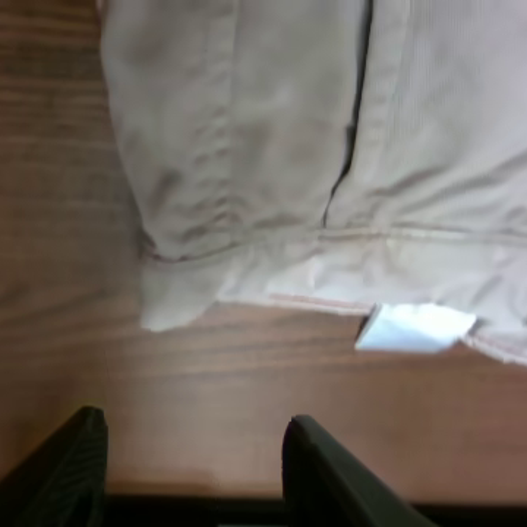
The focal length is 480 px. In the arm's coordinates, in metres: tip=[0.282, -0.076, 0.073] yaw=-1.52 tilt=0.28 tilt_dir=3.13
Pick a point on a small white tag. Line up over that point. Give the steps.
Small white tag: at (420, 328)
Where the gripper would land: (201, 235)
Error right in the image ≈ 0.087 m
Error up in the image ≈ -0.055 m
Image right, in the arm's axes = (cos(yaw), sin(yaw)) = (cos(-1.52), sin(-1.52)) = (0.051, -0.999)
Image up, in the arm's axes = (-sin(yaw), cos(yaw)) = (0.999, 0.051)
Move = error right × image right + error up × image up = 0.087 × (0.051, -0.999) + (-0.055) × (0.999, 0.051) = (-0.051, -0.090) m
Target = tip + move = (0.282, -0.076) + (-0.051, -0.090) = (0.231, -0.166) m
Length of the move = √((-0.051)² + (-0.090)²) = 0.103 m
Already lined up (within 0.02 m)? 0.103 ≥ 0.02, so no
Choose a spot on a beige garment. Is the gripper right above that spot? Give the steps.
Beige garment: at (488, 217)
Where the gripper would land: (201, 235)
Error right in the image ≈ 0.086 m
Error up in the image ≈ 0.005 m
Image right, in the arm's axes = (cos(yaw), sin(yaw)) = (cos(-1.52), sin(-1.52)) = (0.051, -0.999)
Image up, in the arm's axes = (-sin(yaw), cos(yaw)) = (0.999, 0.051)
Move = error right × image right + error up × image up = 0.086 × (0.051, -0.999) + 0.005 × (0.999, 0.051) = (0.009, -0.086) m
Target = tip + move = (0.282, -0.076) + (0.009, -0.086) = (0.291, -0.162) m
Length of the move = √(0.009² + (-0.086)²) = 0.086 m
Lined up (within 0.02 m)? 0.086 ≥ 0.02, so no
